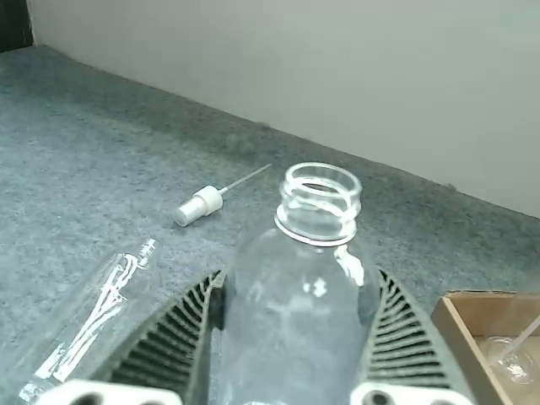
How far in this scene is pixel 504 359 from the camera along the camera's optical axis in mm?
254

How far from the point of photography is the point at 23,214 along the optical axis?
0.309 m

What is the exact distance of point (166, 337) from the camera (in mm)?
87

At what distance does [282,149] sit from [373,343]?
15.44 inches

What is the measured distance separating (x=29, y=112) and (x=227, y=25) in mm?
260

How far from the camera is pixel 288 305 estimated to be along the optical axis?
0.090 m

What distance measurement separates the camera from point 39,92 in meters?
0.502

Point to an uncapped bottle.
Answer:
(320, 203)

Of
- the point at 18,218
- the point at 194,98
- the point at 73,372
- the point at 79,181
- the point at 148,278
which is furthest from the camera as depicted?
the point at 194,98

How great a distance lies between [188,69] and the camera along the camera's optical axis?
21.13 inches

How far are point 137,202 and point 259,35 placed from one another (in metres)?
0.260

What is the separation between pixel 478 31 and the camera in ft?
1.194

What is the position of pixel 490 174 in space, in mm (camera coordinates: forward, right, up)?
(418, 231, 31)

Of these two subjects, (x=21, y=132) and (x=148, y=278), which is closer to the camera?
(x=148, y=278)

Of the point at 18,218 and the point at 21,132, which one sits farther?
the point at 21,132

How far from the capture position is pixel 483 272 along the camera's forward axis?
1.079ft

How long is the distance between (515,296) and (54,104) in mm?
529

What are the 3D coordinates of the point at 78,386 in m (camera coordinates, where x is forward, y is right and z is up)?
(0.068, -0.036, -0.033)
